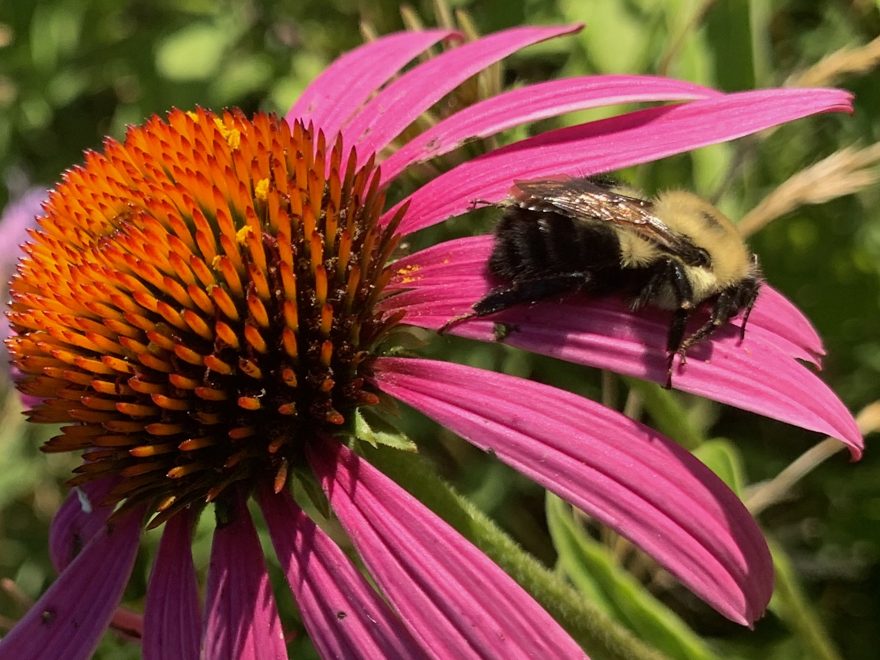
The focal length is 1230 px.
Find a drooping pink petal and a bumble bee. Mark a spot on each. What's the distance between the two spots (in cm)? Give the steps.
Drooping pink petal: at (633, 339), depth ≈ 7.4 cm
Bumble bee: at (622, 254), depth ≈ 7.4 cm
Gap across the image ≈ 0.5 cm
Depth gap = 7.4 - 7.4 = 0.0 cm
Total distance = √(gap across the image² + depth gap²) = √(0.5² + 0.0²) = 0.5 cm
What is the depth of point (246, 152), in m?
0.084
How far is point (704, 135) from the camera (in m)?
0.077
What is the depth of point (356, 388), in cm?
7.7
